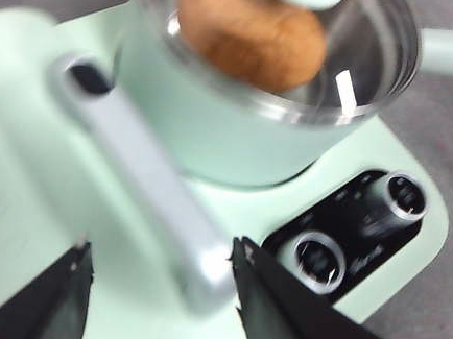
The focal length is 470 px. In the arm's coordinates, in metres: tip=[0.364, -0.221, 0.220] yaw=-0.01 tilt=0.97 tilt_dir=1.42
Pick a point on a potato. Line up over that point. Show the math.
Potato: pixel (248, 22)
Going straight down, the gripper lands at: (121, 338)
Offset right in the picture ≈ 0.055 m
Offset up in the picture ≈ 0.152 m
Picture right, in the arm's axes = (cos(yaw), sin(yaw)) = (cos(-0.01), sin(-0.01)) = (1.000, -0.010)
Picture up, in the arm's axes = (-sin(yaw), cos(yaw)) = (0.010, 1.000)
Move = offset right × picture right + offset up × picture up = 0.055 × (1.000, -0.010) + 0.152 × (0.010, 1.000) = (0.057, 0.151) m
Target = tip + move = (0.364, -0.221) + (0.057, 0.151) = (0.421, -0.070) m
Distance to move = √(0.057² + 0.151²) = 0.161 m
Already lined up (within 0.02 m)? 0.161 ≥ 0.02, so no
